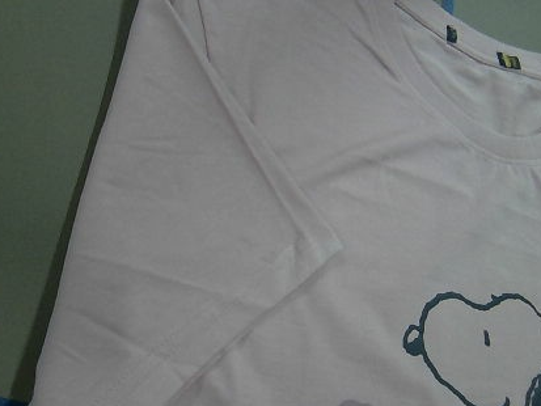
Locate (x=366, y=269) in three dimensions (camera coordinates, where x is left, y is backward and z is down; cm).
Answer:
(-5.0, -32.9, 3.5)

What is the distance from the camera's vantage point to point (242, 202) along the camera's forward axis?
0.997 ft

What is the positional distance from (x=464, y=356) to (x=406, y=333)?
4.1cm

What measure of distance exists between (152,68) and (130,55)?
1.2 cm

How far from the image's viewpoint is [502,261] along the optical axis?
0.38 m

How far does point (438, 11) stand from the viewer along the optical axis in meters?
0.42

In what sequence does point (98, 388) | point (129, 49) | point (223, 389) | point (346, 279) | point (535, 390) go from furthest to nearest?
point (535, 390) → point (346, 279) → point (129, 49) → point (223, 389) → point (98, 388)

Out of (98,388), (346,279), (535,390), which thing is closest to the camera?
(98,388)

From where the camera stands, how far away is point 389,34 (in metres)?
0.39

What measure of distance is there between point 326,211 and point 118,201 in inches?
4.47

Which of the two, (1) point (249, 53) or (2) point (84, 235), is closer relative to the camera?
(2) point (84, 235)

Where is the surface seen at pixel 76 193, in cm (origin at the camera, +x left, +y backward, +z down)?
(8.6, -26.4, -0.4)

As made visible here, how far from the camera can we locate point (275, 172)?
31.8 centimetres

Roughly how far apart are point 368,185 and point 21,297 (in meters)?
0.20

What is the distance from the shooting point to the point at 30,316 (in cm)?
23.9

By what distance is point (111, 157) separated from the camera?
0.28 meters

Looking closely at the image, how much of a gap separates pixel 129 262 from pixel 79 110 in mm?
74

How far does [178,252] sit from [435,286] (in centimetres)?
15.4

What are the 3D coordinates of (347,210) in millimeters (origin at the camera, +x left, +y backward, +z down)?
(-41, -335, 4)

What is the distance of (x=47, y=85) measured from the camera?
0.892 feet

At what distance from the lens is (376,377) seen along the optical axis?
31.1cm

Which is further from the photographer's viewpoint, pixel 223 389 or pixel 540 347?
pixel 540 347

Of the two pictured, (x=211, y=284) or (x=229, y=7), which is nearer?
(x=211, y=284)
